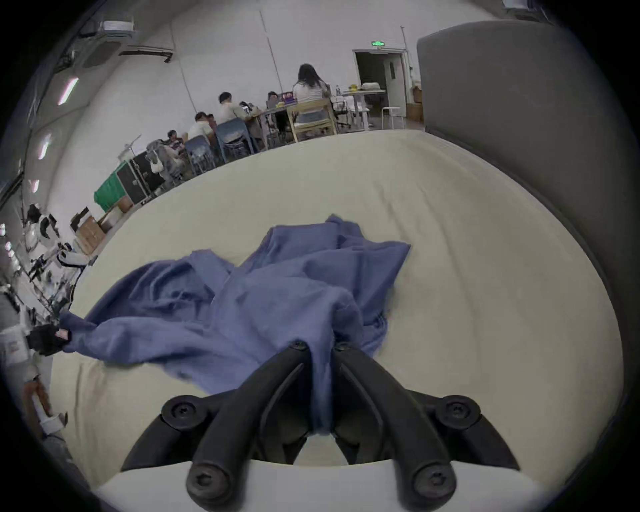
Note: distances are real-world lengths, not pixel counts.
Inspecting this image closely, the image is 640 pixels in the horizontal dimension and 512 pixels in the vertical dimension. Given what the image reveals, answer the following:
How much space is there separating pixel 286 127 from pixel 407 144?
151.32 inches

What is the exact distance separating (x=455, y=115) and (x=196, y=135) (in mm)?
3316

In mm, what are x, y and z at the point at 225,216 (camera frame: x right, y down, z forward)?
(-215, -90, 393)

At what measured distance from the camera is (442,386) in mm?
116

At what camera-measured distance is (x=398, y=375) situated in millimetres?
135

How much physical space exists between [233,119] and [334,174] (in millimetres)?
2562

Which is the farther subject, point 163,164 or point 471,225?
point 163,164

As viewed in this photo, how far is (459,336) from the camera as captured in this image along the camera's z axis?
0.462 ft

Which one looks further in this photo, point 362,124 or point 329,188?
point 362,124

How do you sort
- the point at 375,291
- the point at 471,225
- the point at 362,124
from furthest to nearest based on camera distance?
the point at 362,124 → the point at 471,225 → the point at 375,291

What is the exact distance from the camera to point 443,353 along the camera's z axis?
13.6cm

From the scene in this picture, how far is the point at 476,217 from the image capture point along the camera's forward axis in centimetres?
24.2

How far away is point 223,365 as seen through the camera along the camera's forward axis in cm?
11.3

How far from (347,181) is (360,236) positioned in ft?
0.628

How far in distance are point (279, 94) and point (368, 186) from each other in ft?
14.105

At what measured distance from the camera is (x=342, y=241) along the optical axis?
0.225m

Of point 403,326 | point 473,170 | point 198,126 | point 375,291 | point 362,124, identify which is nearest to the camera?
point 375,291

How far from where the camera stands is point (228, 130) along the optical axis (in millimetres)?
2071

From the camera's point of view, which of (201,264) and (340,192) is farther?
(340,192)

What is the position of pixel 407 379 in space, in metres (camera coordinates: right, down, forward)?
(0.075, 0.106, 0.130)

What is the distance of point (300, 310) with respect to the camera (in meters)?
0.111

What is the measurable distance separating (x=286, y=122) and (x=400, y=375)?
439.1 cm

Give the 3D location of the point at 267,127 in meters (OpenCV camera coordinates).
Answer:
(-0.980, -2.413, 2.941)
